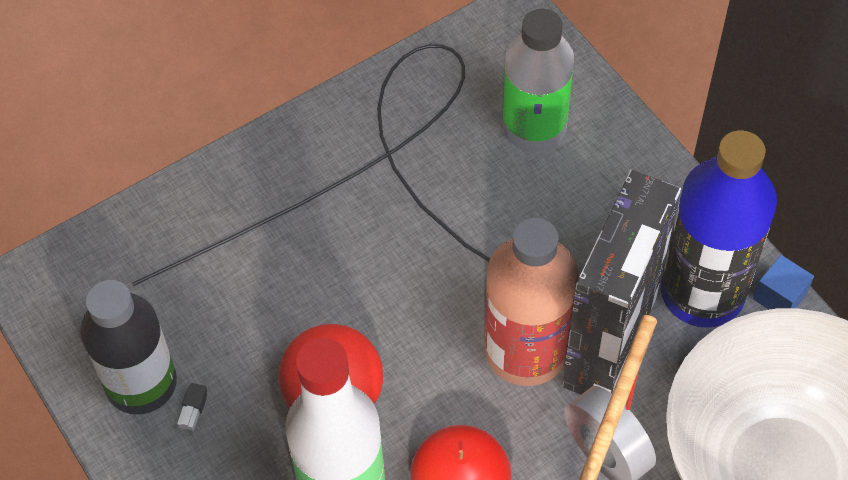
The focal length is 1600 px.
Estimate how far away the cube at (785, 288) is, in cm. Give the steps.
Physical span ~ 3.3 cm
Endpoints: (764, 275), (802, 299)
Apparent span = sqrt((802 - 764)**2 + (299 - 275)**2) = 45 px
Distance = focal length * physical span / apparent span = 1600 * 3.3 / 45 = 117.3 cm
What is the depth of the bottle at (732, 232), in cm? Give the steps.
Physical span ~ 6.4 cm
Endpoints: (676, 214), (764, 242)
Apparent span = sqrt((764 - 676)**2 + (242 - 214)**2) = 92 px
Distance = focal length * physical span / apparent span = 1600 * 6.4 / 92 = 111.3 cm
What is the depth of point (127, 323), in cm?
108.7
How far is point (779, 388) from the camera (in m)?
1.163
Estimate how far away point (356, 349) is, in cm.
112.7
